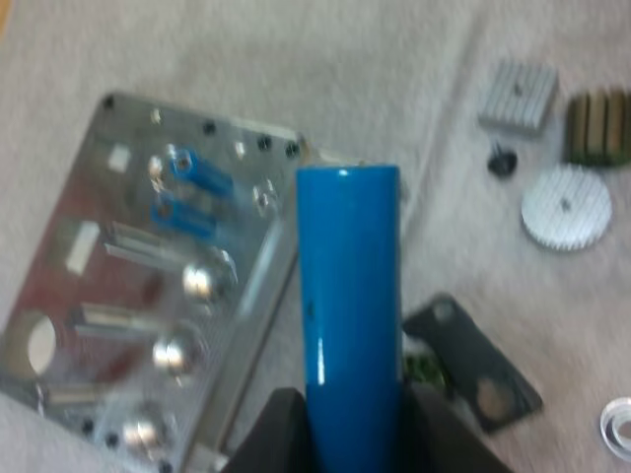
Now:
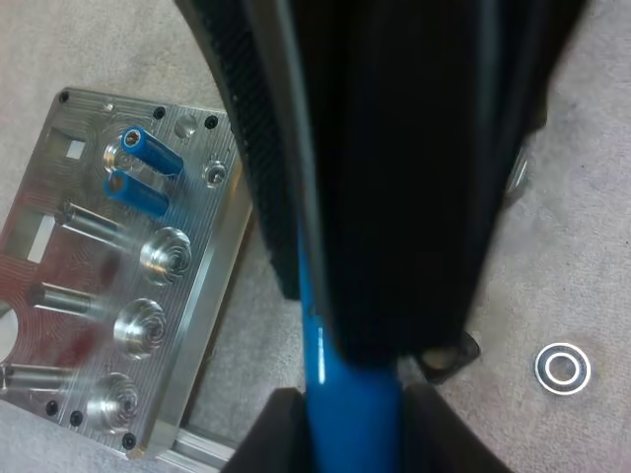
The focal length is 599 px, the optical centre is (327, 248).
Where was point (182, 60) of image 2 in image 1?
[232, 64]
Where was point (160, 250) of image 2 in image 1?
[204, 272]
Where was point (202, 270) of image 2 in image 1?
[246, 295]
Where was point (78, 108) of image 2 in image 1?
[123, 116]
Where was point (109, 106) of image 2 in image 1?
[157, 118]
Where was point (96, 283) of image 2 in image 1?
[137, 301]
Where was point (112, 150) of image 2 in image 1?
[159, 164]
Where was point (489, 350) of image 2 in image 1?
[552, 402]
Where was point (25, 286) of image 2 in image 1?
[64, 301]
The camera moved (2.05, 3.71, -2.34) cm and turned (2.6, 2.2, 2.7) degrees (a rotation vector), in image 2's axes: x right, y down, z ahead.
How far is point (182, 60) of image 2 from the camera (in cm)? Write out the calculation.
Same point in image 1: (232, 64)
Lens distortion: small
With the camera's turn undone = (232, 64) rotated by (-2.6, -2.2, -2.7) degrees = (202, 97)
Shift in y = 97 - 60 = 37 px
Pixels from centre = 97 - 248 = -151 px
Depth = (focal length * move down - pixels from centre * move ahead) / shift = (599 * 3.71 - (-151) * (-2.34)) / 37 = (2222.29 - 353.34) / 37 = 1868.95 / 37 = 50.5 cm
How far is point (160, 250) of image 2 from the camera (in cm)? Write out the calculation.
Same point in image 1: (204, 272)
Lens distortion: small
With the camera's turn undone = (204, 272) rotated by (-2.6, -2.2, -2.7) degrees = (181, 306)
Shift in y = 306 - 250 = 56 px
Pixels from centre = 306 - 248 = 58 px
Depth = (focal length * move down - pixels from centre * move ahead) / shift = (599 * 3.71 - 58 * (-2.34)) / 56 = (2222.29 - (-135.72)) / 56 = 2358.01 / 56 = 42.1 cm
